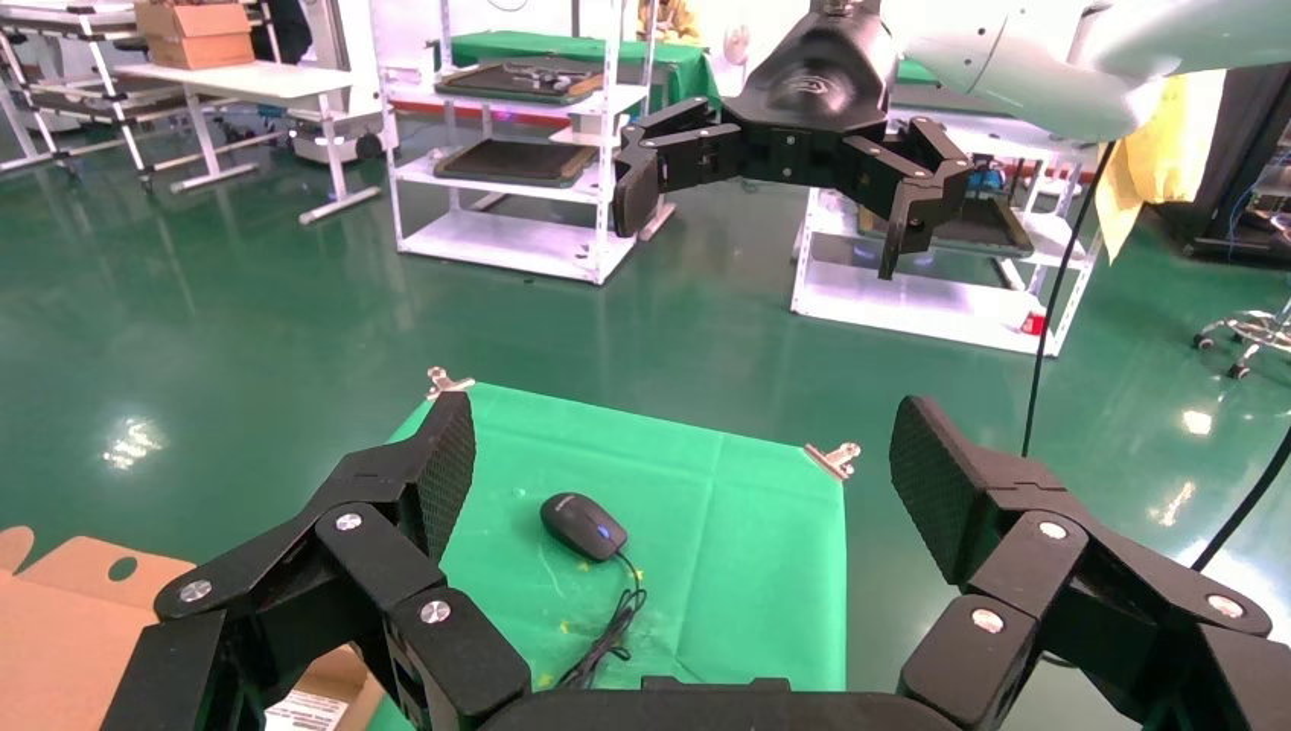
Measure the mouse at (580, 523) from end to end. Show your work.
Physical size ~ 8.6 cm
Edges: (552, 496), (611, 554)
Size in the image = sqrt((611 - 552)**2 + (554 - 496)**2) = 83 px
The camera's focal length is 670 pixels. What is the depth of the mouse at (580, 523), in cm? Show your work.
Depth = focal length * physical size / size in the image = 670 * 8.6 / 83 = 69.4 cm
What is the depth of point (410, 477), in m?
0.12
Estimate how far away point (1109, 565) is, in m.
0.10
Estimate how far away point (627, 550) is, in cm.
69.5
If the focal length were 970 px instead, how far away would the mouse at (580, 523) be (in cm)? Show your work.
Depth = focal length * physical size / size in the image = 970 * 8.6 / 83 = 100.5 cm
